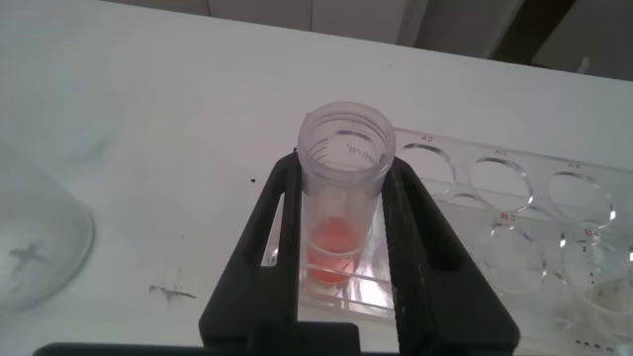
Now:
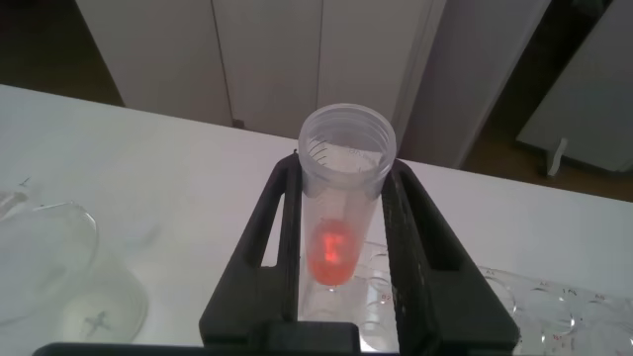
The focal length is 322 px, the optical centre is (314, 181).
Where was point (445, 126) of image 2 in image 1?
[456, 41]
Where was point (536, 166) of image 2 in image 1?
hidden
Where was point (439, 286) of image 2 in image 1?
on the gripper
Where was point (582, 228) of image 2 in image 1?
out of view
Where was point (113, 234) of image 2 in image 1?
[47, 147]
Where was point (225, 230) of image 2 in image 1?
[194, 139]
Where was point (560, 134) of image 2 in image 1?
[582, 52]
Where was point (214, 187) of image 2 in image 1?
[178, 86]
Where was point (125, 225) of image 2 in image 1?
[62, 135]
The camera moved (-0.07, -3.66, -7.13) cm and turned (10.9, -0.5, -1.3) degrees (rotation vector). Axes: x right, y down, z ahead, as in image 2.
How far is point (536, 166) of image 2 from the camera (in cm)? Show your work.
Same point in image 1: hidden, so can't triangulate
Depth ≈ 140.7 cm
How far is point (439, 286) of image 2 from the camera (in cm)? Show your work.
Same point in image 1: it moves with the camera, so can't triangulate
Depth ≈ 7.4 cm
